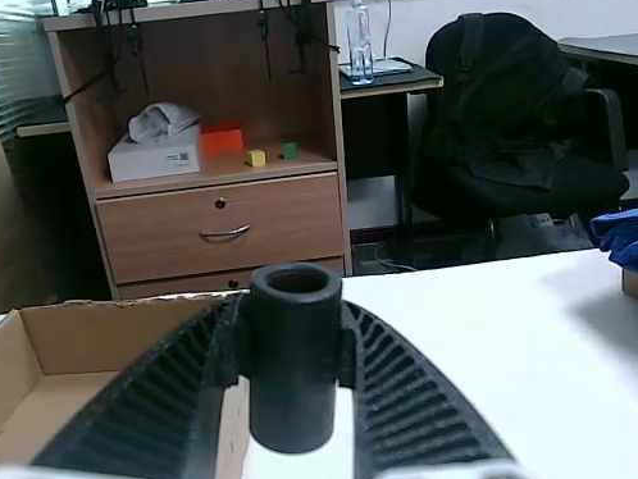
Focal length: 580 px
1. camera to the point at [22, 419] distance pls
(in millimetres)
321 mm
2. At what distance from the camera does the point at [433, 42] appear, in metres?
1.491 m
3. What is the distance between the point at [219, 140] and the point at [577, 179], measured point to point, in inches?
29.5 in
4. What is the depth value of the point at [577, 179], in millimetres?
1246 mm
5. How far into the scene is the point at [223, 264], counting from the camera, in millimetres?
1019 mm
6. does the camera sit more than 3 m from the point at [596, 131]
No
